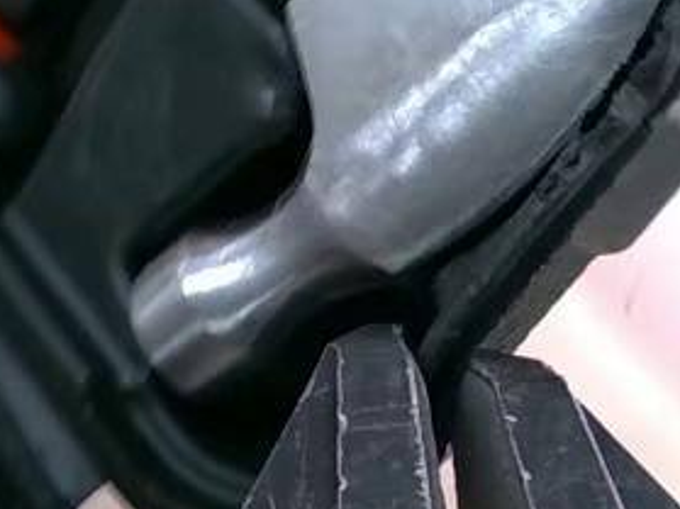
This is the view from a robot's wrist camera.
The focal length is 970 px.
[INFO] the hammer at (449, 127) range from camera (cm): 9.6
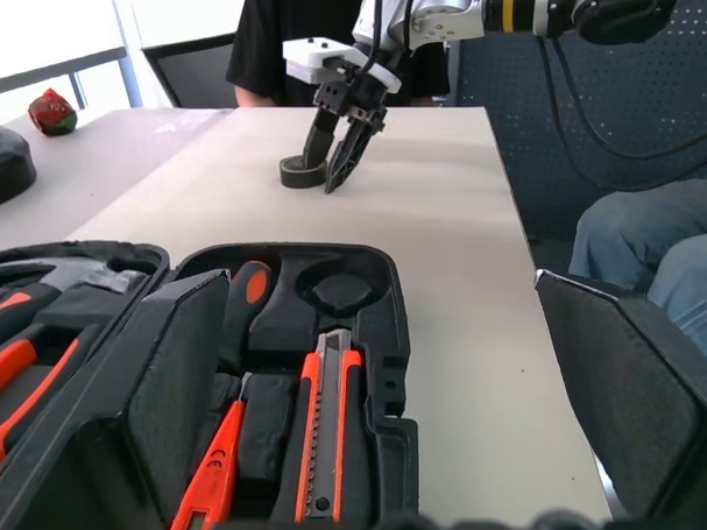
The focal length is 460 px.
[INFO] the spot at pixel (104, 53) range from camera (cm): 121.3
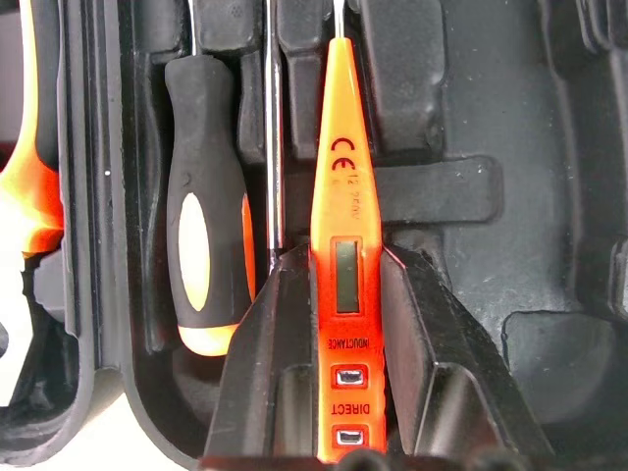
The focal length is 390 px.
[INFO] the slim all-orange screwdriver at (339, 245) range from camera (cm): 9.1
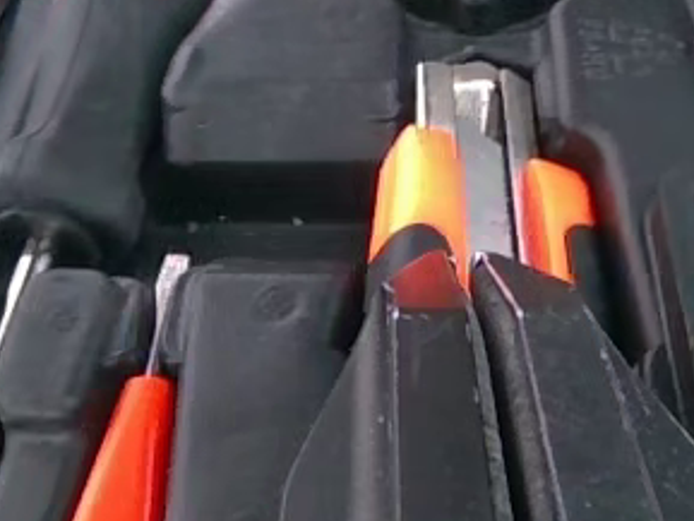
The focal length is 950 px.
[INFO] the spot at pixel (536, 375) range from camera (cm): 7.1
